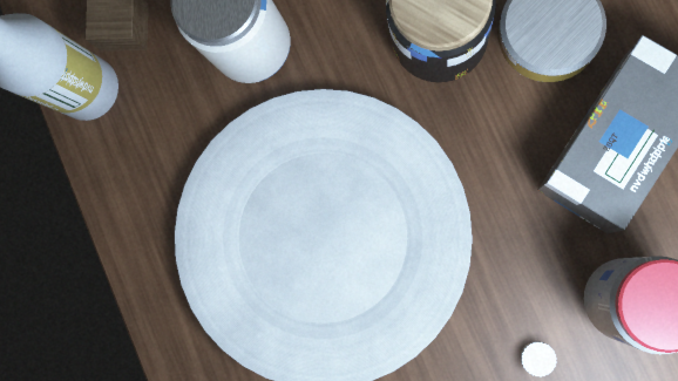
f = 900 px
Check whether the bottle seen at x=29, y=58 lies at a greater depth than pixel x=202, y=164. Write 1 for yes and 0 for no. Answer: 0
How far away does the cap seen at x=537, y=359 sit from the point where this was shot? Answer: The camera sees the cap seen at x=537, y=359 at a depth of 0.736 m.
Which is the far one, pixel x=585, y=34 or pixel x=52, y=195? Answer: Between pixel x=585, y=34 and pixel x=52, y=195, the greater distance from the camera belongs to pixel x=52, y=195.
For the jar seen at x=230, y=19 and pixel x=272, y=223, which is farther from the camera? Answer: Of the pair the jar seen at x=230, y=19 and pixel x=272, y=223, the one farther out is pixel x=272, y=223.
Which is closer to the camera if you compare pixel x=74, y=235 and pixel x=305, y=267? Answer: Looking at pixel x=74, y=235 and pixel x=305, y=267, what sits nearer the lens is pixel x=305, y=267.
Camera distance of pixel x=402, y=38? Answer: Measured from the camera, pixel x=402, y=38 is 0.682 m away.
